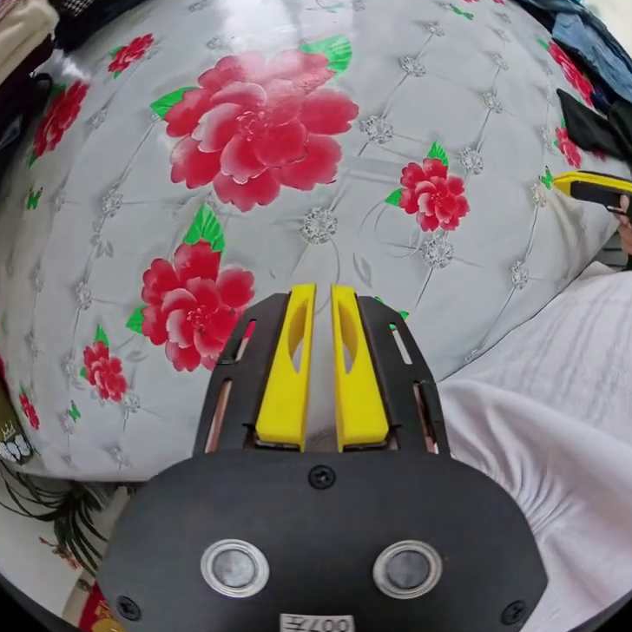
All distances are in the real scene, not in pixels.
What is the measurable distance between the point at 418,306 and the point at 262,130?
236mm

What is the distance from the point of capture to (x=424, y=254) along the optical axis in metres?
0.22

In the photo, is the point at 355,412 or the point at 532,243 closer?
the point at 355,412

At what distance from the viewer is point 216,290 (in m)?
0.23

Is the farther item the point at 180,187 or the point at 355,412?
the point at 180,187

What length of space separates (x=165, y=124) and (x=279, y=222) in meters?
0.18

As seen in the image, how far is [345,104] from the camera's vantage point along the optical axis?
0.622 ft

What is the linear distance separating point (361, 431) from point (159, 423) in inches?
11.46

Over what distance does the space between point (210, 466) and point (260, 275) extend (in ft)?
0.63

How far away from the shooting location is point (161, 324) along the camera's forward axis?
9.10 inches

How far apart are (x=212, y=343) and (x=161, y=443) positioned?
0.17 meters

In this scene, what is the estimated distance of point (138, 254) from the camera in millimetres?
216

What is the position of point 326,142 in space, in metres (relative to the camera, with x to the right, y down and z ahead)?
(0.009, -0.167, 0.199)

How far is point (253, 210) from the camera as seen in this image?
211 millimetres

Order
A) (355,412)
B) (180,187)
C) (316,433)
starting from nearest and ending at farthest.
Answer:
(355,412), (180,187), (316,433)

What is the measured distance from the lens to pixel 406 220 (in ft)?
0.71

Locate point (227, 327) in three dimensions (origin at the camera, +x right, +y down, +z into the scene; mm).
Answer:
(-88, 13, 233)

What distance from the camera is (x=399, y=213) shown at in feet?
0.70

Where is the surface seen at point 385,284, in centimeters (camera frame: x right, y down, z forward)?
(6.7, -3.0, 22.7)

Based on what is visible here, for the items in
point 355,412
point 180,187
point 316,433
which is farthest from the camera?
point 316,433

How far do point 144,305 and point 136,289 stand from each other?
1.9 centimetres

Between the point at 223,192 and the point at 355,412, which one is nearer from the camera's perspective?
the point at 355,412

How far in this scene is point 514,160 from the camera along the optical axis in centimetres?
20.5
